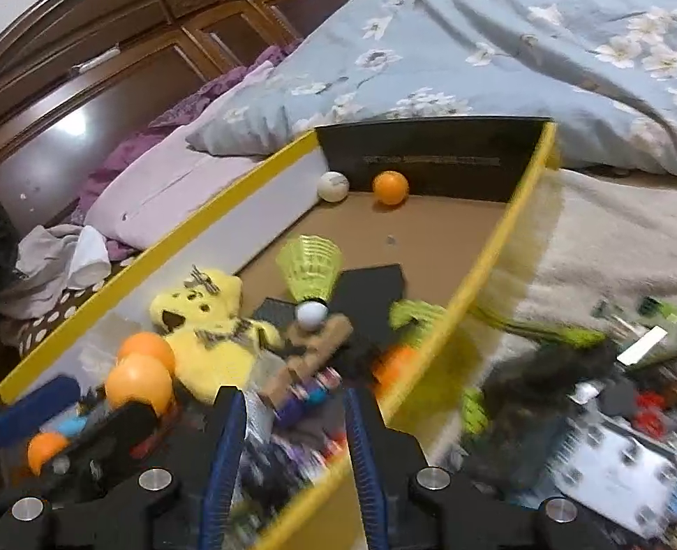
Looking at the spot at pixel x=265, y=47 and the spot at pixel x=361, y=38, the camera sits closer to the spot at pixel x=361, y=38.
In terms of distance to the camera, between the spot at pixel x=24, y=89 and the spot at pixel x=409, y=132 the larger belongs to the spot at pixel x=24, y=89.
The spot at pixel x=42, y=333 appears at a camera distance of 567 millimeters.
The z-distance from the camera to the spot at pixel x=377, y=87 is 627 millimeters.
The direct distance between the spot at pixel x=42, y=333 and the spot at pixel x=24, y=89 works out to 672 millimeters.
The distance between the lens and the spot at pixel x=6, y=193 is 730 millimeters.
